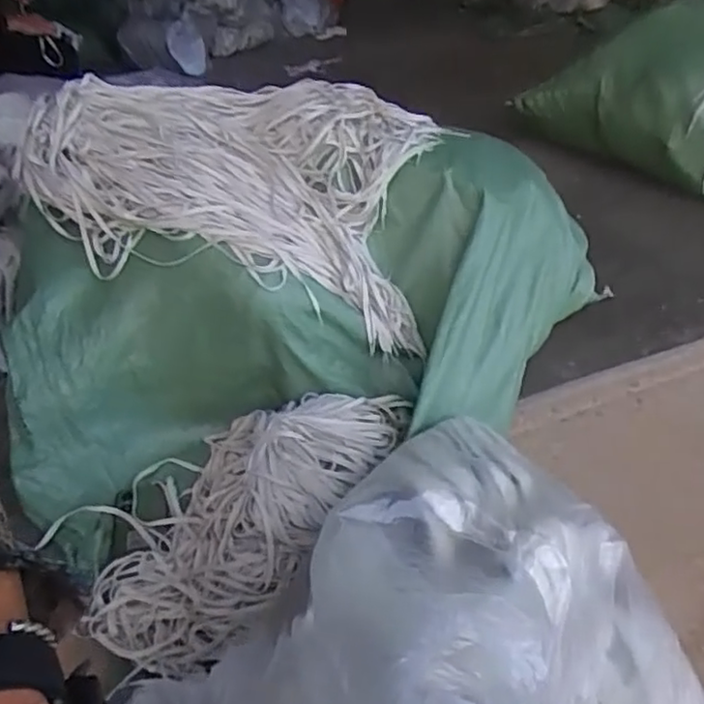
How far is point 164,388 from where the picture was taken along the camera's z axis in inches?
40.39

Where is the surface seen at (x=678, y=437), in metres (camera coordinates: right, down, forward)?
(0.499, 0.131, 1.045)

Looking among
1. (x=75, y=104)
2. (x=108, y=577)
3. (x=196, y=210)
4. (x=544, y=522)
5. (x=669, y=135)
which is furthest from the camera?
(x=669, y=135)

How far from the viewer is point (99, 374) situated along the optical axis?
1019 mm

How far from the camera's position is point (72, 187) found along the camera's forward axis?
3.316ft

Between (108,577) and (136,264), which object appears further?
(136,264)

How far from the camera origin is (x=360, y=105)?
3.604ft

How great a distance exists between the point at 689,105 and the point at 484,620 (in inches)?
59.36

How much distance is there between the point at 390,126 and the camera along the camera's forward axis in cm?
107.2

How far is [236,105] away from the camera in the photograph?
116.6 centimetres

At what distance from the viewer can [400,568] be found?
0.60 m

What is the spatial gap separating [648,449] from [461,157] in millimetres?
532

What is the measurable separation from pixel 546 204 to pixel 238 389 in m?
0.57

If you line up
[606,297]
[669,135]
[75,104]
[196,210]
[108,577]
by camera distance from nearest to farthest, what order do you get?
[108,577] < [196,210] < [75,104] < [606,297] < [669,135]

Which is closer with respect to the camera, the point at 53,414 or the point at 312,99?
the point at 53,414

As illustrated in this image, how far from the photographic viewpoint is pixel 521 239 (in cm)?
102.6

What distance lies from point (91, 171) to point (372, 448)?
0.60 m

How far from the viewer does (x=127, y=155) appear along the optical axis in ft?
3.35

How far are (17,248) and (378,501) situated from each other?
1.07 metres

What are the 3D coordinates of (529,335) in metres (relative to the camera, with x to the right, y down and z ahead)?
(0.270, -0.026, 1.036)

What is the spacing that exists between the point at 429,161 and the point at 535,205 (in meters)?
0.18

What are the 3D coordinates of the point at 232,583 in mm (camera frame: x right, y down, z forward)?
(-145, 280, 810)

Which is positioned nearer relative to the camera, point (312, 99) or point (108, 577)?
point (108, 577)
